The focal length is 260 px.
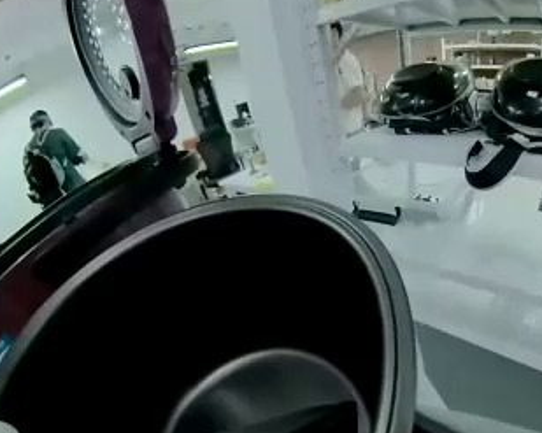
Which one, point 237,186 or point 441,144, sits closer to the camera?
point 441,144

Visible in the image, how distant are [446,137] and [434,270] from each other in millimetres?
465

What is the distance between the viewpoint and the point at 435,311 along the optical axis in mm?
1037

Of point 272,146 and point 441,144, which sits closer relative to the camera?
point 441,144

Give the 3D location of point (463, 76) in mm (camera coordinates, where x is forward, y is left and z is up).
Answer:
(794, -658, 579)

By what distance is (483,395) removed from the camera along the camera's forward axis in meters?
0.68

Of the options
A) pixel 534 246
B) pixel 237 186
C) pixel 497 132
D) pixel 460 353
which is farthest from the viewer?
pixel 237 186

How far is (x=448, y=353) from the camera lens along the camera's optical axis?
0.93 m

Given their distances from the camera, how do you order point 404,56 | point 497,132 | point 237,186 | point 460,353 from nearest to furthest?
point 497,132 → point 460,353 → point 404,56 → point 237,186

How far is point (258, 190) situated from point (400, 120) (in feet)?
3.33

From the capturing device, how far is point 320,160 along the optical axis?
96.3 cm

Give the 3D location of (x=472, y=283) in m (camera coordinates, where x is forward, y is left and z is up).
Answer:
(0.673, -0.650, -0.201)

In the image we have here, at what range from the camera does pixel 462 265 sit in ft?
2.43

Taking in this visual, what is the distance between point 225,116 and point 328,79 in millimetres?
5941

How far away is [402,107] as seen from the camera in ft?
2.64

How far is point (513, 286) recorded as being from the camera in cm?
56.5

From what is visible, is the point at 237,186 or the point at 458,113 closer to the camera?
the point at 458,113

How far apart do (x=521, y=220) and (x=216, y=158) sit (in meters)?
3.94

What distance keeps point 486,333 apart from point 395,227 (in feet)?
2.57

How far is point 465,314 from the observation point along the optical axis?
3.110 feet

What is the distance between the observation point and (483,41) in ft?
12.08

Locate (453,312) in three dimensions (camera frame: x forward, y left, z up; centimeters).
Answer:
(98.1, -84.2, -44.2)

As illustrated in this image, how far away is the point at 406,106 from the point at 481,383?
1.18 metres
